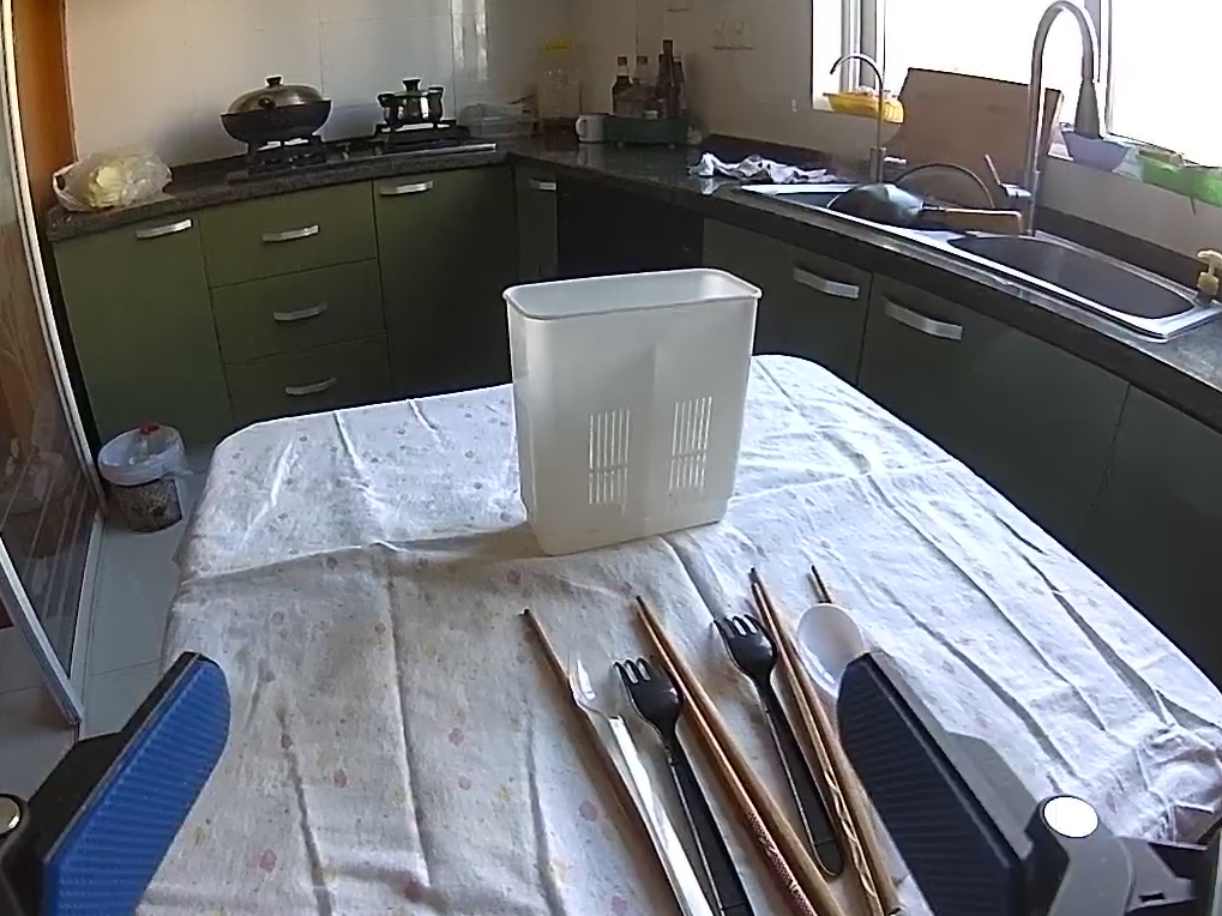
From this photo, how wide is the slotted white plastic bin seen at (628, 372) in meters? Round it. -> Roughly 0.14 m.
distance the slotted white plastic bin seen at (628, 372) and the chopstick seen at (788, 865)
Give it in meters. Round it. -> My estimate is 0.27 m.
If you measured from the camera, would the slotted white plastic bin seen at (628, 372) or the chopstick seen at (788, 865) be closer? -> The chopstick is nearer.
